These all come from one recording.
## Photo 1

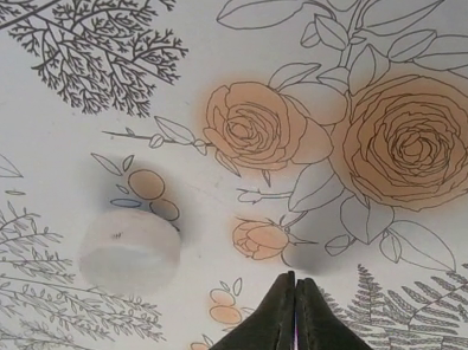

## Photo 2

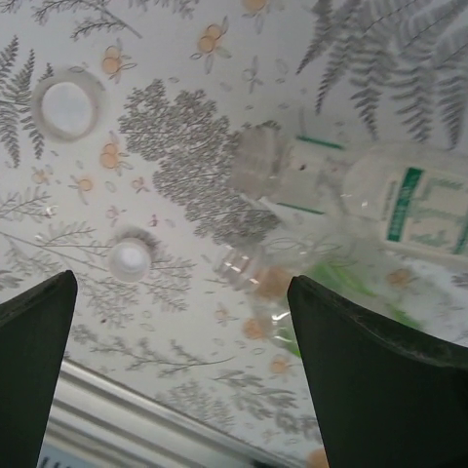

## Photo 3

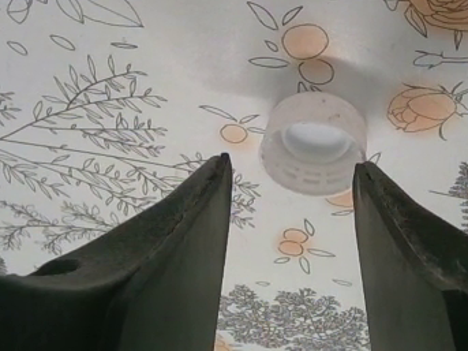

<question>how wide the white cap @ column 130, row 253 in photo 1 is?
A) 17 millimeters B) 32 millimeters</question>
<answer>B</answer>
